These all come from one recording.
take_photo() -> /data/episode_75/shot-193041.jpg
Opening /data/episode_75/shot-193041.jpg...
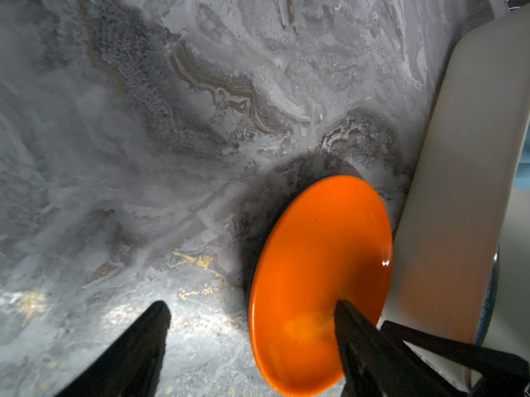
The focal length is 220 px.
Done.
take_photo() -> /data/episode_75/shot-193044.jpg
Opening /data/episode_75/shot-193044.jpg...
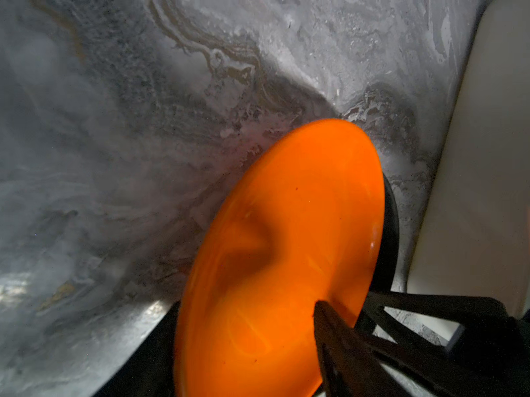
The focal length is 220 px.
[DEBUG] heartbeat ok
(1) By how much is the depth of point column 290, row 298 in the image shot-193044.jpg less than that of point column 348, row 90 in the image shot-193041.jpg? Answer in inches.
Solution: 2.1 inches
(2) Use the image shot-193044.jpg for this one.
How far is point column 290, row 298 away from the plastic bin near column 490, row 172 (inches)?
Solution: 7.5 inches
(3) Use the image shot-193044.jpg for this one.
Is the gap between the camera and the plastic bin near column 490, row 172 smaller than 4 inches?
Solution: Nope
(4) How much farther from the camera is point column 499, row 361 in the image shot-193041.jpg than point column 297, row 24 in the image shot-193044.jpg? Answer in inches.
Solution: 1.3 inches
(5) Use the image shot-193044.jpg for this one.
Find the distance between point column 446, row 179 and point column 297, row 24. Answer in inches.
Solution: 7.7 inches
